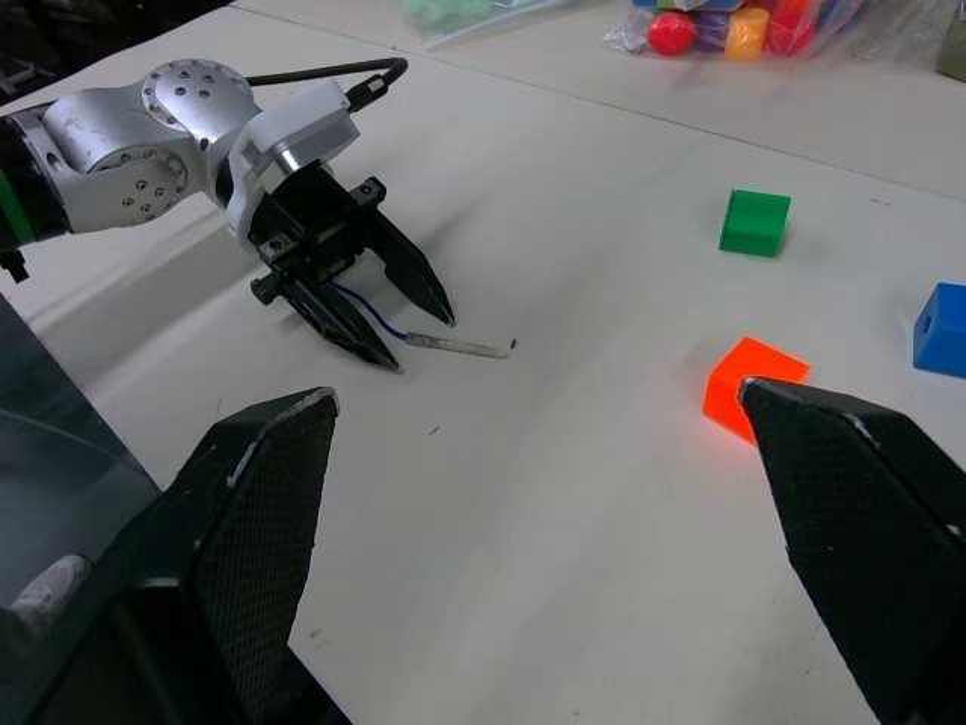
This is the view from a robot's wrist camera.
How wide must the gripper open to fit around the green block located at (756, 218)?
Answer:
1.1 inches
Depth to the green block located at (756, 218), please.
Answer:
12.4 inches
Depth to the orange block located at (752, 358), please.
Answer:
9.6 inches
